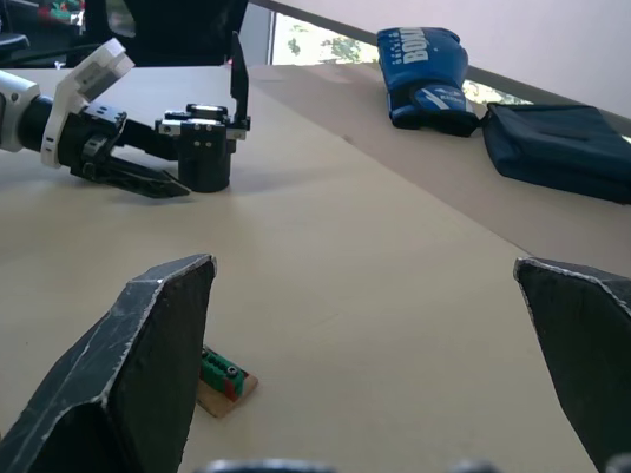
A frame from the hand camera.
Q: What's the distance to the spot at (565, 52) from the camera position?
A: It's roughly 32.6 in from the lens.
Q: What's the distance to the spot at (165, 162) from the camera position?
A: It's roughly 17.9 in from the lens.
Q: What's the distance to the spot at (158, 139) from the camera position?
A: It's roughly 16.5 in from the lens.
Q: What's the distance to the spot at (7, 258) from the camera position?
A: It's roughly 12.4 in from the lens.
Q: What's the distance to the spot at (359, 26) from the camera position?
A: It's roughly 46.6 in from the lens.
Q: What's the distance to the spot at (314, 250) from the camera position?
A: It's roughly 14.3 in from the lens.
